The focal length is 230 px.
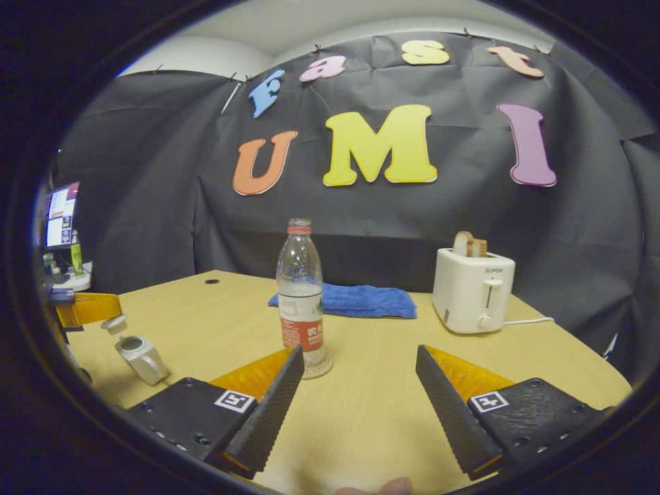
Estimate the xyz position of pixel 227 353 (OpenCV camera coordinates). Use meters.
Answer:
(-0.165, 0.176, 0.286)

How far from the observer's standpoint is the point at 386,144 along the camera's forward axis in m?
0.643

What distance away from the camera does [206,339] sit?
0.324 m

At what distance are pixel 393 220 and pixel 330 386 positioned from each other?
21.45 inches

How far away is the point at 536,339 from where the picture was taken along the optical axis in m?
0.250

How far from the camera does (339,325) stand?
1.341 feet

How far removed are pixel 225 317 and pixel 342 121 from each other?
2.579ft

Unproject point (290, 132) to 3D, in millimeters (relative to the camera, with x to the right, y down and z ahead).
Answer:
(-179, -554, 838)

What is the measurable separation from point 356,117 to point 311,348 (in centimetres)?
80.5

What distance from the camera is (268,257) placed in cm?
86.7

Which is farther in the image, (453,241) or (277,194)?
(277,194)

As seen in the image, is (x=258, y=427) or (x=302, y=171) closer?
(x=258, y=427)

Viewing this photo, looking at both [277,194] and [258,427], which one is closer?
[258,427]

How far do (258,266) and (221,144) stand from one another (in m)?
0.811

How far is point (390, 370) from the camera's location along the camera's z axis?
24.9 centimetres

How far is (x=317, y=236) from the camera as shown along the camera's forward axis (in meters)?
0.761

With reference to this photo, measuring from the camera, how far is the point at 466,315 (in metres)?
0.333
